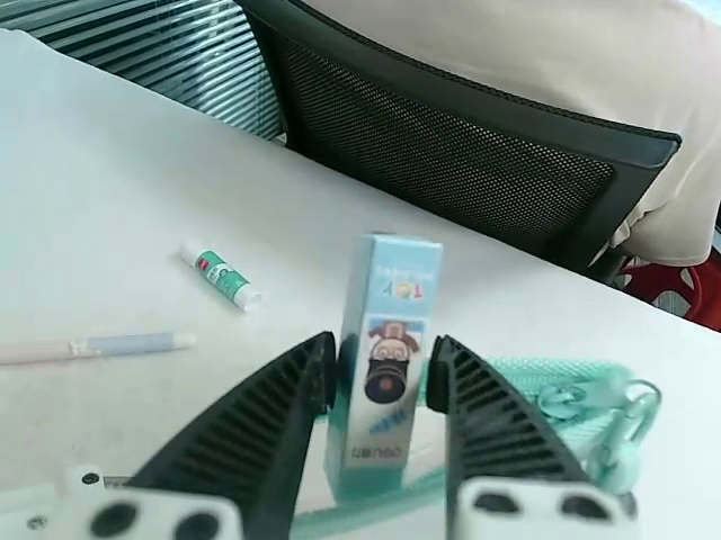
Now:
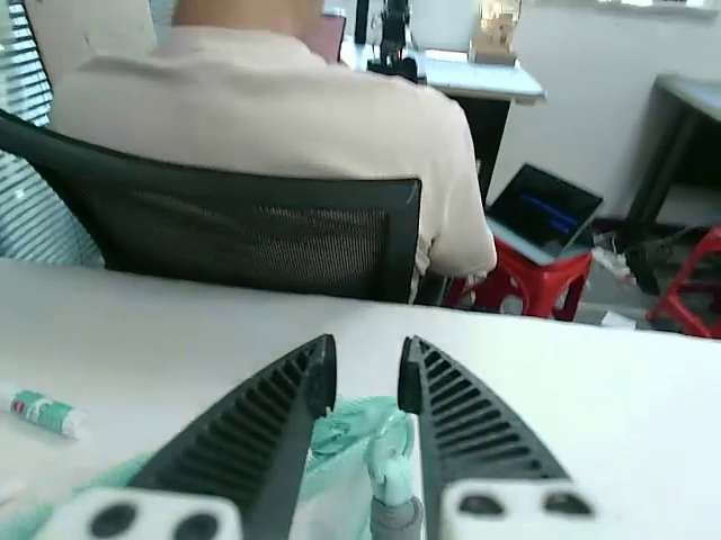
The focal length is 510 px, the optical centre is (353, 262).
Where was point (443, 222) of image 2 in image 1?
[673, 194]
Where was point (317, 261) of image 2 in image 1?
[505, 200]
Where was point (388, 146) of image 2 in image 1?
[644, 88]
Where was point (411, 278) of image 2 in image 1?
[600, 249]
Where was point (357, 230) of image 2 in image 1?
[570, 179]
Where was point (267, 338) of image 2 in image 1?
hidden
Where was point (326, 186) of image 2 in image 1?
[559, 119]
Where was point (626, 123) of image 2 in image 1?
out of view
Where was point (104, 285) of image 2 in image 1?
[282, 163]
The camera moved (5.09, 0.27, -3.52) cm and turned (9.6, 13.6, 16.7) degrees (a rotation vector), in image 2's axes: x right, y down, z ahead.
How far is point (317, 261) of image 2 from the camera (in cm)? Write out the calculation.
In image 1: (505, 200)
Lens distortion: small
Without the rotation = (505, 200) rotated by (-9.6, -13.6, -16.7) degrees = (369, 264)
Shift in x = 369 - 317 = 52 px
Pixels from centre = 369 - 353 = 16 px
Depth = (focal length × move right - pixels from centre × move ahead) / shift = (510 × 5.09 - 16 × (-3.52)) / 52 = (2595.9 - (-56.32)) / 52 = 2652.22 / 52 = 51.0 cm
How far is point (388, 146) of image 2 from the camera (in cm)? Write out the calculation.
In image 1: (644, 88)
Lens distortion: small
Without the rotation = (644, 88) rotated by (-9.6, -13.6, -16.7) degrees = (451, 140)
Shift in x = 451 - 388 = 63 px
Pixels from centre = 451 - 353 = 98 px
Depth = (focal length × move right - pixels from centre × move ahead) / shift = (510 × 5.09 - 98 × (-3.52)) / 63 = (2595.9 - (-344.96)) / 63 = 2940.86 / 63 = 46.7 cm
